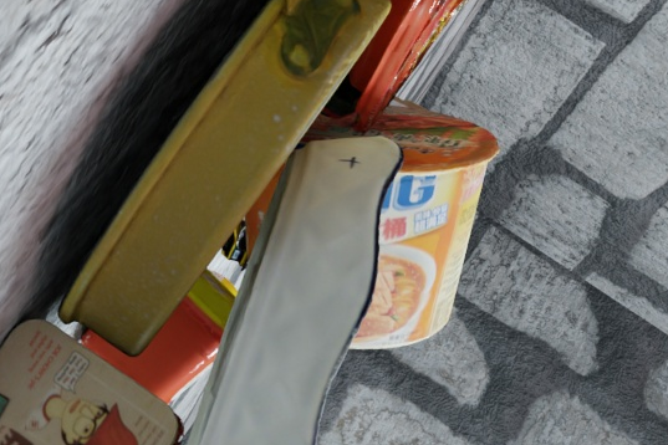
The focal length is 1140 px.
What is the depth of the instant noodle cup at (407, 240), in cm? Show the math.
Endpoints: (422, 107), (351, 347)
True span ≈ 14.7 cm
Span in pixels = √((422 - 351)² + (347 - 107)²) = 250 px
Distance from the camera = focal length · true span / span in pixels = 1140 · 14.7 / 250 = 67.0 cm
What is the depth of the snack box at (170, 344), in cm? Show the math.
Endpoints: (96, 354), (232, 284)
True span ≈ 8.8 cm
Span in pixels = √((232 - 96)² + (354 - 284)²) = 153 px
Distance from the camera = focal length · true span / span in pixels = 1140 · 8.8 / 153 = 65.6 cm
